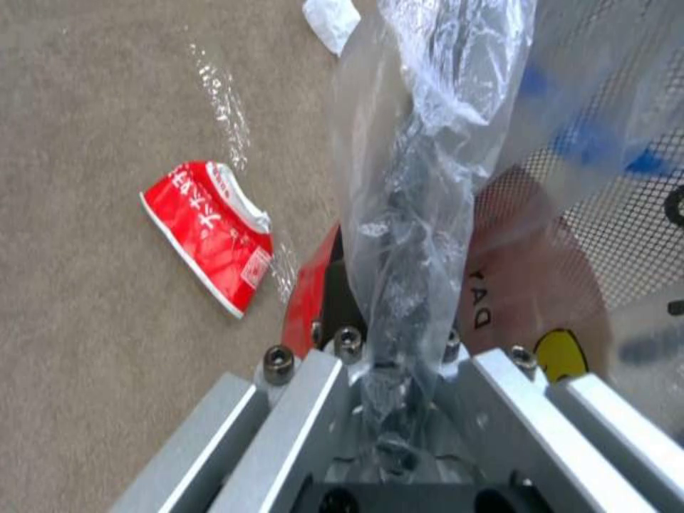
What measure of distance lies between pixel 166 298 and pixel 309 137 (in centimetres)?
27.1

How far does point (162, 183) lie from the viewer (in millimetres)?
427

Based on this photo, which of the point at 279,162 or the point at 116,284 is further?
the point at 279,162

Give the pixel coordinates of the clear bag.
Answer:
[420, 179]

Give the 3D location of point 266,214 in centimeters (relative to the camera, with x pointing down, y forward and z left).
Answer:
(-4.5, 49.2, 10.5)

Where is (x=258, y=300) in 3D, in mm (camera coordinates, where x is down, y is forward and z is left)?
(44, 462, 109)

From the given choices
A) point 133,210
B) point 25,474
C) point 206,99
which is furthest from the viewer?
point 206,99

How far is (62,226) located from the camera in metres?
0.411

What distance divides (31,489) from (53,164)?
0.273 meters

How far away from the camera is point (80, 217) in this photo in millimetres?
419

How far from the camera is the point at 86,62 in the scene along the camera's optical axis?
1.524 feet

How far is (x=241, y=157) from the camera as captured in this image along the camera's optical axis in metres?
0.501

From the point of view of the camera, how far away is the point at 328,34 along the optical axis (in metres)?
0.585

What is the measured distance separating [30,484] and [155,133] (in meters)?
0.327

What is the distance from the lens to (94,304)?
0.402m

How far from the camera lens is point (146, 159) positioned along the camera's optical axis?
45.9 cm

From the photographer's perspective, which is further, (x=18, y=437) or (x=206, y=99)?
(x=206, y=99)

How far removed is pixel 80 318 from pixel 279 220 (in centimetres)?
25.2

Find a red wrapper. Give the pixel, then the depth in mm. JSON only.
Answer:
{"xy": [211, 231], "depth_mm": 433}
